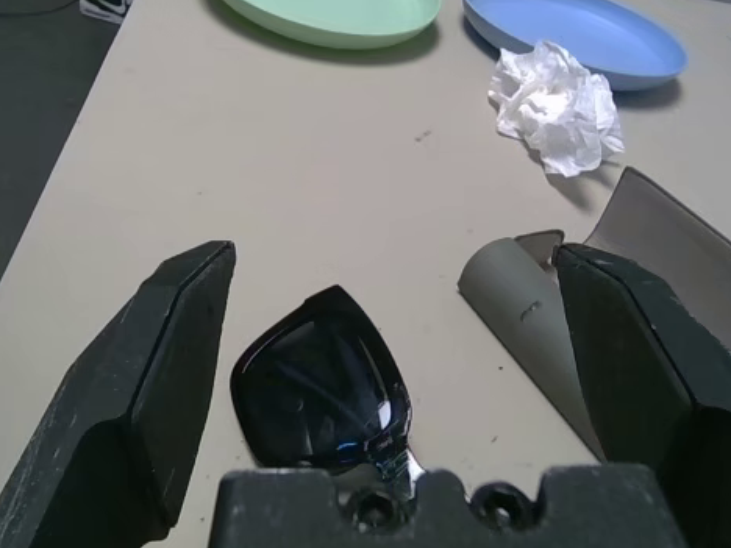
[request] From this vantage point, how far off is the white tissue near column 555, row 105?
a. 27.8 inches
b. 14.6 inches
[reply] b.
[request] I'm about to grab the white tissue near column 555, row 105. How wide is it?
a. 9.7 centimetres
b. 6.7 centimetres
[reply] b.
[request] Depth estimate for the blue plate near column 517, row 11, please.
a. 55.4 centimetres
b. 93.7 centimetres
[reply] a.
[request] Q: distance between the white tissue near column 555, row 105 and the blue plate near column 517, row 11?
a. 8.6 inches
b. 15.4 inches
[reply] a.
